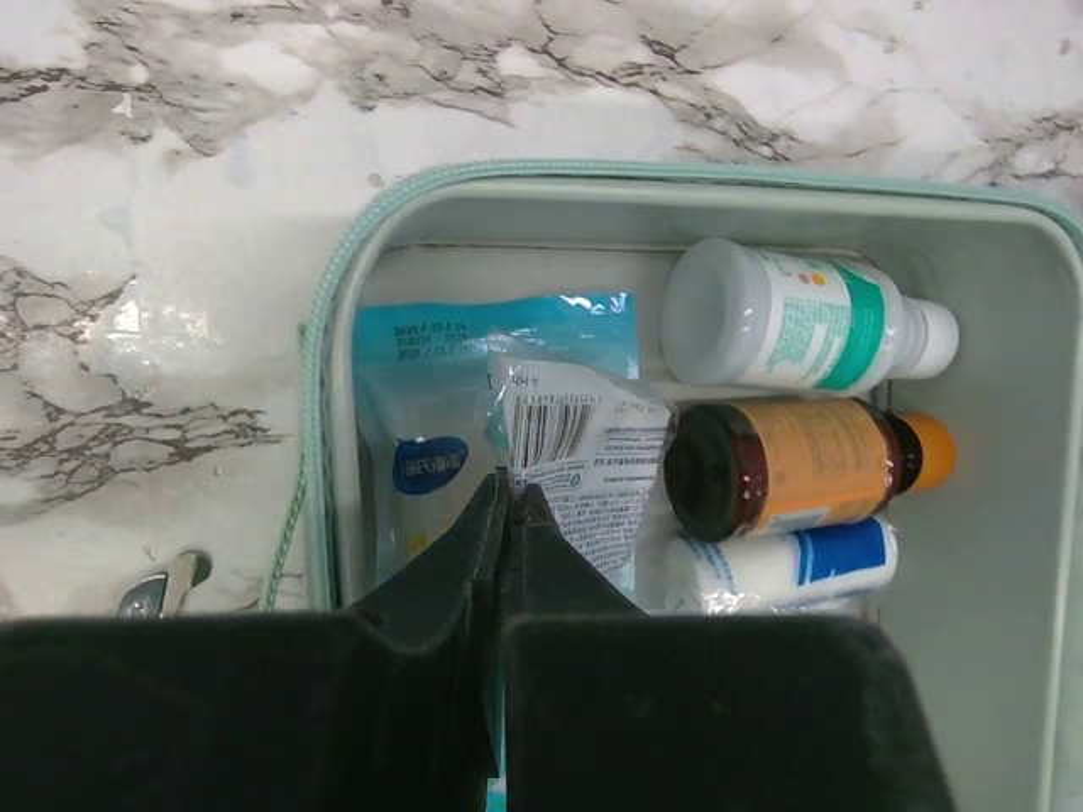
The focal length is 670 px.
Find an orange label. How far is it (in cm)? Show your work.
Position in the image: (824, 447)
Edge pixels: (810, 401), (824, 523)
Span in the image = sqrt((824 - 810)^2 + (523 - 401)^2) = 123 px
Real span: about 4.0 cm
Distance = focal length * real span / span in the image = 670 * 4.0 / 123 = 21.8 cm
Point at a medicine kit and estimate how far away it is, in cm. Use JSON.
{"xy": [978, 608], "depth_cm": 23.0}
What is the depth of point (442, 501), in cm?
18.7
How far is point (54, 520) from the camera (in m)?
0.178
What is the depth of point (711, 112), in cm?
23.3
